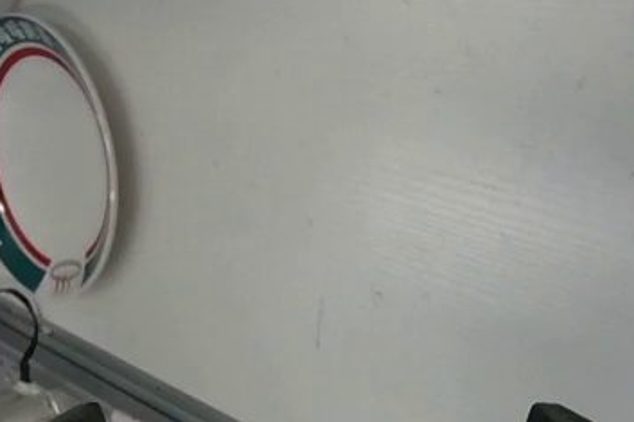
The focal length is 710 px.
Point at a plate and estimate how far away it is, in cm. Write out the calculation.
Position in the image: (38, 164)
Edge pixels: (12, 14), (63, 293)
Apparent size = √((63 - 12)² + (293 - 14)²) = 284 px
True size ≈ 19.4 cm
Distance = focal length × true size / apparent size = 710 × 19.4 / 284 = 48.5 cm
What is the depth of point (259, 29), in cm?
36.9
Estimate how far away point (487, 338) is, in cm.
33.0
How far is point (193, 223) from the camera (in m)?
0.438
